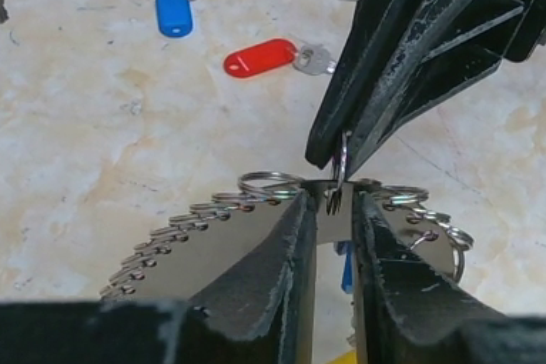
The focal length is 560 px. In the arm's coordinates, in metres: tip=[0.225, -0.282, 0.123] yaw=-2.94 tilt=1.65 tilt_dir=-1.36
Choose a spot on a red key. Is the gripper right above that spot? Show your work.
Red key: at (274, 53)
Going straight down, the gripper lands at: (334, 208)
Error right in the image ≈ -0.035 m
Error up in the image ≈ 0.198 m
Image right, in the arm's axes = (cos(yaw), sin(yaw)) = (cos(-2.94), sin(-2.94)) = (-0.980, -0.200)
Image up, in the arm's axes = (-sin(yaw), cos(yaw)) = (0.200, -0.980)
Move = error right * image right + error up * image up = -0.035 * (-0.980, -0.200) + 0.198 * (0.200, -0.980) = (0.074, -0.187) m
Goal = tip + move = (0.225, -0.282) + (0.074, -0.187) = (0.299, -0.469) m
Distance to move = sqrt(0.074^2 + (-0.187)^2) = 0.201 m
Lined up (within 0.02 m)? 0.201 >= 0.02, so no
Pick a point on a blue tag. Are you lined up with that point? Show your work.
Blue tag: at (173, 6)
Going straight down, the gripper lands at: (334, 208)
Error right in the image ≈ -0.106 m
Error up in the image ≈ 0.233 m
Image right, in the arm's axes = (cos(yaw), sin(yaw)) = (cos(-2.94), sin(-2.94)) = (-0.980, -0.200)
Image up, in the arm's axes = (-sin(yaw), cos(yaw)) = (0.200, -0.980)
Move = error right * image right + error up * image up = -0.106 * (-0.980, -0.200) + 0.233 * (0.200, -0.980) = (0.150, -0.207) m
Goal = tip + move = (0.225, -0.282) + (0.150, -0.207) = (0.375, -0.489) m
Distance to move = sqrt(0.150^2 + (-0.207)^2) = 0.256 m
Lined up (within 0.02 m)? 0.256 >= 0.02, so no
